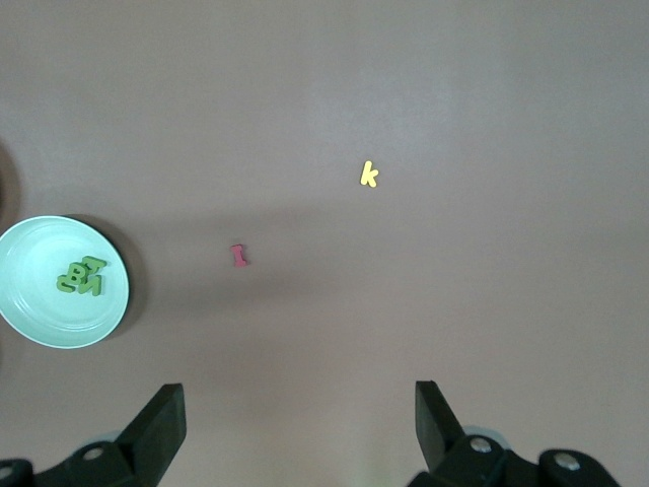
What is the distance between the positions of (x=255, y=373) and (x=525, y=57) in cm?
60.3

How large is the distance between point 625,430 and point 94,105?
0.96 m

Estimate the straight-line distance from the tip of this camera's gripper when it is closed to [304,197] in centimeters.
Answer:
42.0

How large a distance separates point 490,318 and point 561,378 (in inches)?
6.40

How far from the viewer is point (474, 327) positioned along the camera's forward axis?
60.4 centimetres

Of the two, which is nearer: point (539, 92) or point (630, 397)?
point (539, 92)

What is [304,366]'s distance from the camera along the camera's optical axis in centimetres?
61.6

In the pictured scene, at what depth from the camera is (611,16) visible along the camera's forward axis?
0.52 metres

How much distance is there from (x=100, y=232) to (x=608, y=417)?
2.797 feet

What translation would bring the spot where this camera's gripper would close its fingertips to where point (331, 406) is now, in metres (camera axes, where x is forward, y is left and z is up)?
(0.466, -0.018, -0.200)

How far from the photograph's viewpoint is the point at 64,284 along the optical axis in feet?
1.86

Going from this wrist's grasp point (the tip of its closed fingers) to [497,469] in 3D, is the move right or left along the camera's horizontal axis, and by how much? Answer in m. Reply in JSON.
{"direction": "right", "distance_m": 0.053}

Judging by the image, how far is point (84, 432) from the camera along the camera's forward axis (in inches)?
25.05

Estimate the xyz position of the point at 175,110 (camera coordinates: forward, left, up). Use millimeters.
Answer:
(537, 207, 186)

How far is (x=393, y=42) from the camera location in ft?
1.71

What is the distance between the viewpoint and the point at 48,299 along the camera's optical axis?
582 mm

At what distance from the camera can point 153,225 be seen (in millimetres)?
569

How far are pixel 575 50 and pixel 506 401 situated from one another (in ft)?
1.74

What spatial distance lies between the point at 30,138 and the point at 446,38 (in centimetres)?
58.8

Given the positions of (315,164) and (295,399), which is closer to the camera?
(315,164)

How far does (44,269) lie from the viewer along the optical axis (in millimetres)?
573

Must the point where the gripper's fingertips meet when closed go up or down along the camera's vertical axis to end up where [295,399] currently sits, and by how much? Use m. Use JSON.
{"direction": "down", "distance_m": 0.187}

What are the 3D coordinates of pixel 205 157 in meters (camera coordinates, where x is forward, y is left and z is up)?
(0.550, 0.170, 0.123)

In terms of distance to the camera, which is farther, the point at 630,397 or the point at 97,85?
the point at 630,397

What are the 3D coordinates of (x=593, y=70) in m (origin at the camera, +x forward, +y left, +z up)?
(0.530, -0.365, 0.239)
